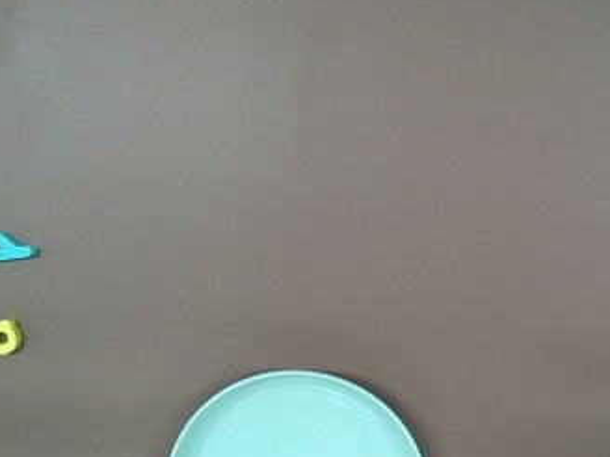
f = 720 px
Point [95, 17] sits 22 inches from the camera.
The depth at point [596, 381] is 20 inches.
From where the picture was taken, point [313, 117] is about 21 inches away.
As the crow flies, point [134, 394] to point [153, 365] is 1 inch.
The depth of point [26, 182] is 23 inches.
Seen from the camera, point [153, 365] lies at a depth of 23 inches.
